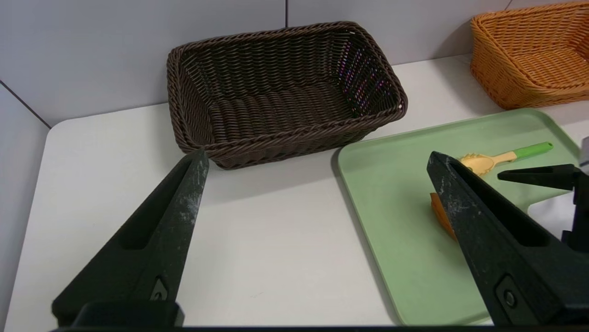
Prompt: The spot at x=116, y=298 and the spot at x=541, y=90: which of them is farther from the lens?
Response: spot at x=541, y=90

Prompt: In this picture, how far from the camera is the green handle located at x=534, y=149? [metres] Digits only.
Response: 0.453

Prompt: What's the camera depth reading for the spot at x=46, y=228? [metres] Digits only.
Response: 0.388

